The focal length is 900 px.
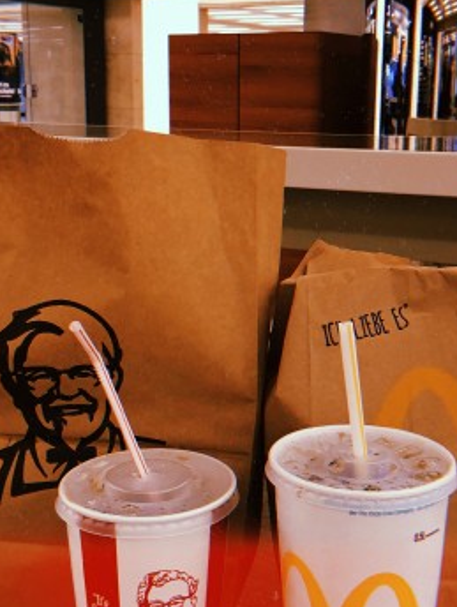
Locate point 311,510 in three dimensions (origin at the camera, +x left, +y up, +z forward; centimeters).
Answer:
(-4, -9, 38)

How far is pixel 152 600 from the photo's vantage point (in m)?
0.40

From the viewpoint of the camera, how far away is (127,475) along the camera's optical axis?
43cm

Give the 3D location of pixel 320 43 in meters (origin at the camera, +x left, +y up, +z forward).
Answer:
(-0.34, 0.96, 3.30)

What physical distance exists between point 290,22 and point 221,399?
56.4 ft

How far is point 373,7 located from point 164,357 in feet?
12.6

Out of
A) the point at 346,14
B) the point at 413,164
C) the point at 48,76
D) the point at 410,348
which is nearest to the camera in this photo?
the point at 410,348

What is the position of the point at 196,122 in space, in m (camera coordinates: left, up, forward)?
(0.13, 0.72, 3.57)

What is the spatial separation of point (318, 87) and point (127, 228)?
3.01 meters

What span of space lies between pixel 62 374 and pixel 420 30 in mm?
3596

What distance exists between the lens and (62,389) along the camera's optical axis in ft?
1.64

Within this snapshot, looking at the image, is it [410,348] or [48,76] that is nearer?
[410,348]

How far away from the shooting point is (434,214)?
1830 millimetres

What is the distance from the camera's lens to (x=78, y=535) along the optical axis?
0.40 metres

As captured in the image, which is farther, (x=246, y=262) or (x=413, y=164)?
(x=413, y=164)

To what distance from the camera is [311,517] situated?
384mm

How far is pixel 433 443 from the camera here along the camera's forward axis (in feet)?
1.43

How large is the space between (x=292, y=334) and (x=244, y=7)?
50.6 ft

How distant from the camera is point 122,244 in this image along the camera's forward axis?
0.49m

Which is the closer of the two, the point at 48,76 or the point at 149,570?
the point at 149,570

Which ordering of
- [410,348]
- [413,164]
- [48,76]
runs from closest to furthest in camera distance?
1. [410,348]
2. [413,164]
3. [48,76]

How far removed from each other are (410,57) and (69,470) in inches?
142

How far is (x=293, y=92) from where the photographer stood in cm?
338
